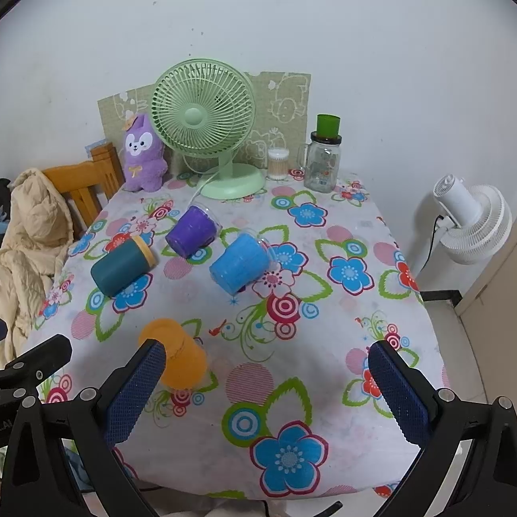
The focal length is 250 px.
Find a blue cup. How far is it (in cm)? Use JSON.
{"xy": [240, 267], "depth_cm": 33.4}
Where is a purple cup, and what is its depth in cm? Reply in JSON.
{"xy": [191, 232], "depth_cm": 38.8}
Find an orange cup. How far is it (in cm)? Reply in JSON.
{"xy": [174, 353], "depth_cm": 21.6}
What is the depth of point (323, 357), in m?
0.296
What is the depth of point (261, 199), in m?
0.543
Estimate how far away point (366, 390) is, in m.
0.262
